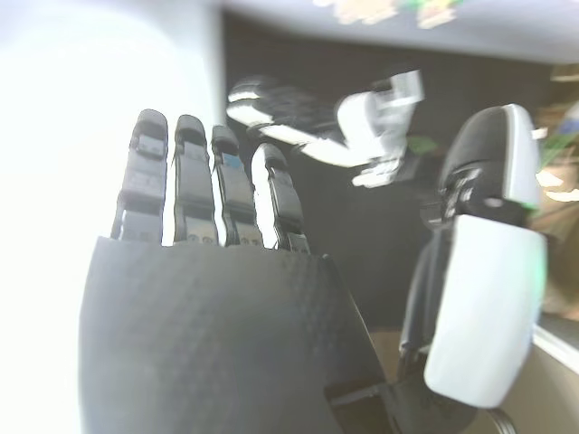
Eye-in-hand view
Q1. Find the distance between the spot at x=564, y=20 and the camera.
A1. 12 inches

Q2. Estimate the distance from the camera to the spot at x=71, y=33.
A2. 12 inches

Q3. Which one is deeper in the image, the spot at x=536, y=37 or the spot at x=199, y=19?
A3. The spot at x=199, y=19

